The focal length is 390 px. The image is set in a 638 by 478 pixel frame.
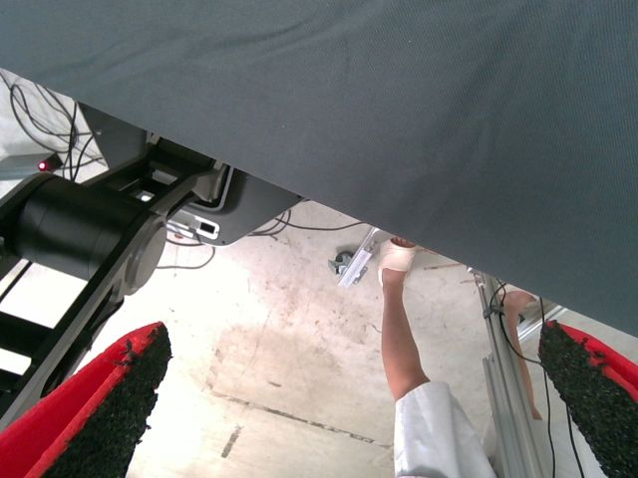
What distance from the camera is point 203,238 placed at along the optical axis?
1054 millimetres

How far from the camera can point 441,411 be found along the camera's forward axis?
1.019m

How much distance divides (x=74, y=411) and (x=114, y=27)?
19.9 cm

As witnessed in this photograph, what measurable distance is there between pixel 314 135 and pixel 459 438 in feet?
3.438

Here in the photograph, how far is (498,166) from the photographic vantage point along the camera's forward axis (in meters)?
0.213

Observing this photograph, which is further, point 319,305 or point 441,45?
point 319,305

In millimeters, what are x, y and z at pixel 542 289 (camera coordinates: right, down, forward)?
(153, 30, 263)

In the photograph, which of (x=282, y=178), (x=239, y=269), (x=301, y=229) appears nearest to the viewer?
(x=282, y=178)

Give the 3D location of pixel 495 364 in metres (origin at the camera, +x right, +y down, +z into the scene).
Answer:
(0.421, 0.285, 0.916)

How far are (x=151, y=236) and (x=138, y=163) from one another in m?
0.286

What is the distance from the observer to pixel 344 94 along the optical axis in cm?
20.1

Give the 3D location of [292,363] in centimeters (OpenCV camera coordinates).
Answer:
(-14.9, 63.5, 207.1)

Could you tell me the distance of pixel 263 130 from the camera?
8.64 inches

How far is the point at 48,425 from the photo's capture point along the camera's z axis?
0.063m

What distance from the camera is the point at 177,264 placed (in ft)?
5.503

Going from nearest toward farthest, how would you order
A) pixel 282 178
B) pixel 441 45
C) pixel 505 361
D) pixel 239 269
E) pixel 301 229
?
pixel 441 45 < pixel 282 178 < pixel 505 361 < pixel 301 229 < pixel 239 269

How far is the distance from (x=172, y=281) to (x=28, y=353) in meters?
1.420

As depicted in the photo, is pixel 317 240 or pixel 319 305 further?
pixel 319 305

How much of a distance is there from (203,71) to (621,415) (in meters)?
0.217

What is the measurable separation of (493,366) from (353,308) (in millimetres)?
823

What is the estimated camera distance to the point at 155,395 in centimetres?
8.6

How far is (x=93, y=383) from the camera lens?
0.073 metres

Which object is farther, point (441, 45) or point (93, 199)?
point (93, 199)
